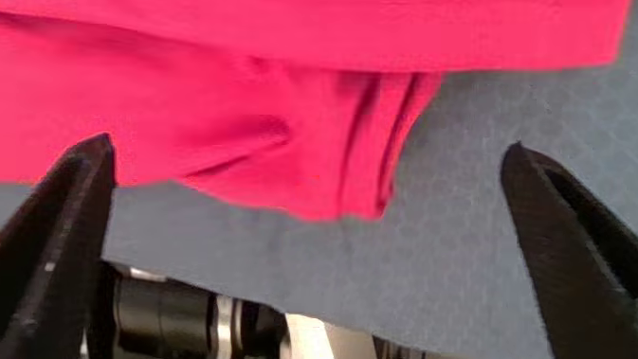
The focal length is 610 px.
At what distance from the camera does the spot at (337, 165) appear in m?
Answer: 0.186 meters
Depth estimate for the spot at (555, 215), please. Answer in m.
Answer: 0.098 meters
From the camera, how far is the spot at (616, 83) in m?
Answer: 0.167 meters
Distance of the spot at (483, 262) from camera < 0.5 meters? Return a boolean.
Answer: True
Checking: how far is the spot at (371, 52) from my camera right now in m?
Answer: 0.159 meters
